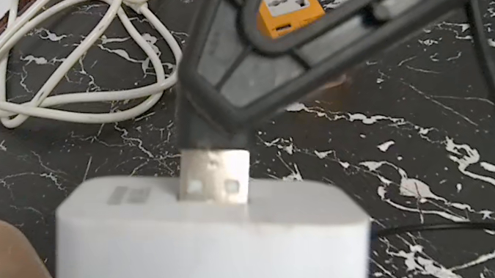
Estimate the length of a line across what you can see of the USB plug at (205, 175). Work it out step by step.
Actual size ≈ 1.1 cm
Edge pixels: (180, 174), (248, 177)
Size in pixels = √((248 - 180)² + (177 - 174)²) = 68 px
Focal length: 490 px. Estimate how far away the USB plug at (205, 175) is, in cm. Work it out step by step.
Depth = focal length · actual size / size in pixels = 490 · 1.1 / 68 = 7.9 cm
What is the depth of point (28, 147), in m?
0.413
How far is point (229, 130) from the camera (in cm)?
7.7
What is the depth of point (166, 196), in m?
0.079
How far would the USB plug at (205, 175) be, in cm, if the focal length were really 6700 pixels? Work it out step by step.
Depth = focal length · actual size / size in pixels = 6700 · 1.1 / 68 = 108.4 cm
